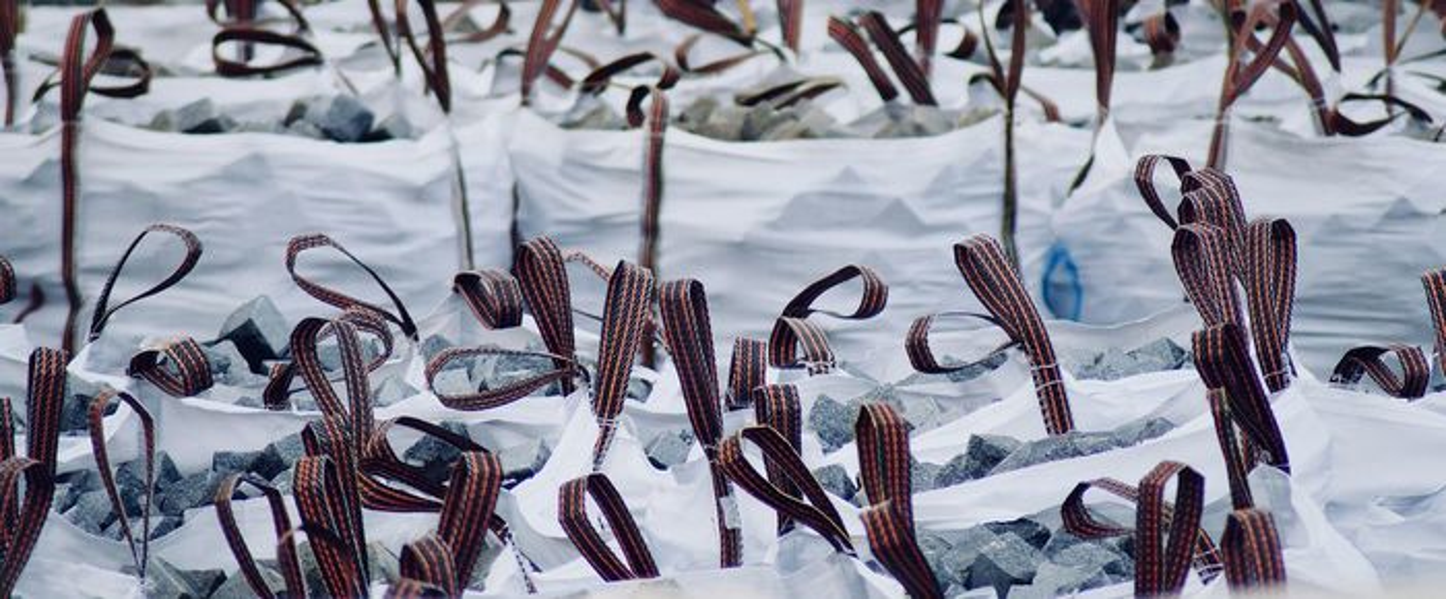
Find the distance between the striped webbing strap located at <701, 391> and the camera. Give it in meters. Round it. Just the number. 3.64
